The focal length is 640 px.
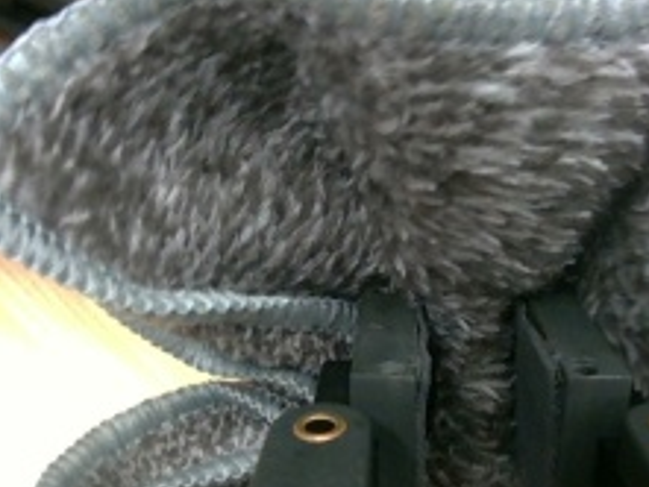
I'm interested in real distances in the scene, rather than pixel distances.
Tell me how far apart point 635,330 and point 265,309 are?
5.7 centimetres

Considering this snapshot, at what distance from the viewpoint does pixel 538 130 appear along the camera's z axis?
82mm

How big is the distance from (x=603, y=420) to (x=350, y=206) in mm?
48

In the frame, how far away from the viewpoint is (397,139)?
8.7cm

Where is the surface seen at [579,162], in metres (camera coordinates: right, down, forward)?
(0.033, -0.010, 0.080)

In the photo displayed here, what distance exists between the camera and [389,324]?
0.090 metres

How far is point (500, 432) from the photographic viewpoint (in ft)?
0.310

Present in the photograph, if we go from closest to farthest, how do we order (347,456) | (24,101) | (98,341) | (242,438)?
(347,456), (24,101), (242,438), (98,341)

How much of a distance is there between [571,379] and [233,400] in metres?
0.067

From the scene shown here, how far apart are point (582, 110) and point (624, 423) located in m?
0.038

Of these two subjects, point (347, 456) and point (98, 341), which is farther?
point (98, 341)

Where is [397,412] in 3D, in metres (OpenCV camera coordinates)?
(0.009, 0.021, 0.077)

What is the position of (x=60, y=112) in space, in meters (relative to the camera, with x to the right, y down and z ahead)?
(-0.034, -0.017, 0.089)

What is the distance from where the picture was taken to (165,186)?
0.097 m

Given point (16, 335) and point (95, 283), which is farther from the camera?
point (16, 335)

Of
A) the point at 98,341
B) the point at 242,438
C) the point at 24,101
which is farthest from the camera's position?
the point at 98,341

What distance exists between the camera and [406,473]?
0.078 metres

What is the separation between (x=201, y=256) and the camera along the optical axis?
0.329 feet

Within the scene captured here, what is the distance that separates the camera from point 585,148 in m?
0.079

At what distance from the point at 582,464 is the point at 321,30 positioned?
65mm

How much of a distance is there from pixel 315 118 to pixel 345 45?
13mm

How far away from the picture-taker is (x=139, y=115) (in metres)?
0.093

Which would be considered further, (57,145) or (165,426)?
(165,426)
